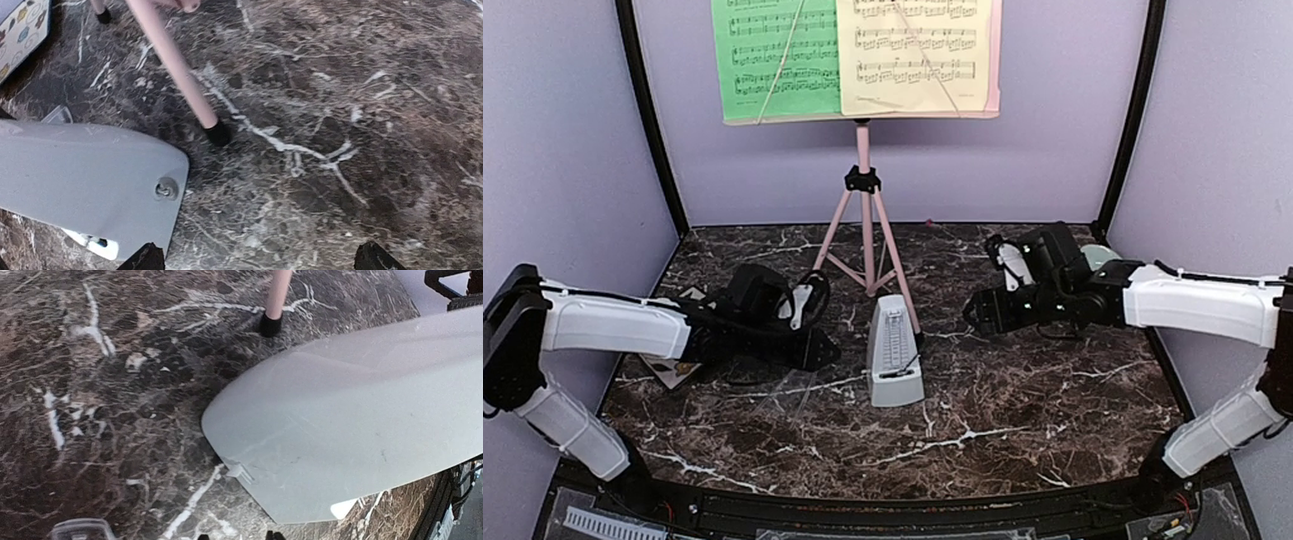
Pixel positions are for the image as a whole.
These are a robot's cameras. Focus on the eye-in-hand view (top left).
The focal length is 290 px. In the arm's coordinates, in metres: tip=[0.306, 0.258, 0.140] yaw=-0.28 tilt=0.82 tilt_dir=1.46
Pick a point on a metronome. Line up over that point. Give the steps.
Metronome: at (83, 177)
Going straight down, the gripper lands at: (290, 236)
Gap right in the picture ≈ -0.110 m
Gap up in the picture ≈ 0.033 m
Picture right, in the arm's axes = (cos(yaw), sin(yaw)) = (cos(-0.28), sin(-0.28)) = (0.961, -0.276)
Picture up, in the arm's axes = (-sin(yaw), cos(yaw)) = (0.276, 0.961)
Move = gap right × picture right + gap up × picture up = -0.110 × (0.961, -0.276) + 0.033 × (0.276, 0.961) = (-0.097, 0.062) m
Target = tip + move = (0.306, 0.258) + (-0.097, 0.062) = (0.209, 0.320) m
Length of the move = √((-0.097)² + 0.062²) = 0.115 m
Lined up already (within 0.02 m)? 0.115 ≥ 0.02, so no
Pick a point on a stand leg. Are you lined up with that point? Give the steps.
Stand leg: at (166, 48)
Going straight down, the gripper lands at: (290, 236)
Gap right in the picture ≈ -0.066 m
Gap up in the picture ≈ 0.117 m
Picture right, in the arm's axes = (cos(yaw), sin(yaw)) = (cos(-0.28), sin(-0.28)) = (0.961, -0.276)
Picture up, in the arm's axes = (-sin(yaw), cos(yaw)) = (0.276, 0.961)
Move = gap right × picture right + gap up × picture up = -0.066 × (0.961, -0.276) + 0.117 × (0.276, 0.961) = (-0.031, 0.131) m
Target = tip + move = (0.306, 0.258) + (-0.031, 0.131) = (0.275, 0.389) m
Length of the move = √((-0.031)² + 0.131²) = 0.135 m
Lined up (within 0.02 m)? 0.135 ≥ 0.02, so no
